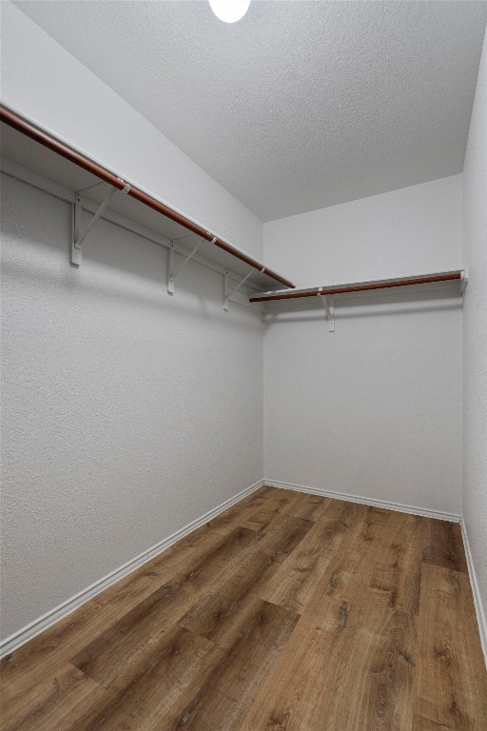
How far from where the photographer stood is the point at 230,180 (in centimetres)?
243

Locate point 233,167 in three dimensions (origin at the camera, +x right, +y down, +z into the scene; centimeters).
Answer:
(-7, -136, 228)

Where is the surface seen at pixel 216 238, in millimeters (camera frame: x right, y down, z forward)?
(-149, -700, 1832)

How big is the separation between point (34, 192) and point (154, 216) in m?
0.52

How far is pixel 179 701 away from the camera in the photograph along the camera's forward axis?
3.52 ft

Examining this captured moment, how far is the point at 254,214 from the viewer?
2955 mm

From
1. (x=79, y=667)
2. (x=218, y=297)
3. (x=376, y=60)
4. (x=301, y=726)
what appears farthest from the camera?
(x=218, y=297)

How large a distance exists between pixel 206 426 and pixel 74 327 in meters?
1.16

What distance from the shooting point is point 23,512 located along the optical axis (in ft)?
4.31

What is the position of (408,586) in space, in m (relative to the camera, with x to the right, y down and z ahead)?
(0.82, 1.10, 1.65)

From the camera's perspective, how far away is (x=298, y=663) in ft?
3.98

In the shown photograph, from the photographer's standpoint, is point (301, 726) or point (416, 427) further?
point (416, 427)

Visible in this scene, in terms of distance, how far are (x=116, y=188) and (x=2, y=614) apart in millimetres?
1691

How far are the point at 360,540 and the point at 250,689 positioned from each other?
1209mm

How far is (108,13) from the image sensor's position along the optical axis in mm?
1304

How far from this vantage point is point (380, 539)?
2.10 m

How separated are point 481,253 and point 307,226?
5.71ft

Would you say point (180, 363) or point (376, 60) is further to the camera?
point (180, 363)

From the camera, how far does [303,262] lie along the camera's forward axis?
2936 mm

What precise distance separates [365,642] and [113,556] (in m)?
1.20

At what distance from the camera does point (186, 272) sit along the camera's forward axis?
2199mm

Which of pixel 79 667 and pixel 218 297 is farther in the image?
pixel 218 297

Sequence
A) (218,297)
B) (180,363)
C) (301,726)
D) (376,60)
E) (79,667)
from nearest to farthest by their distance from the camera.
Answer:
1. (301,726)
2. (79,667)
3. (376,60)
4. (180,363)
5. (218,297)
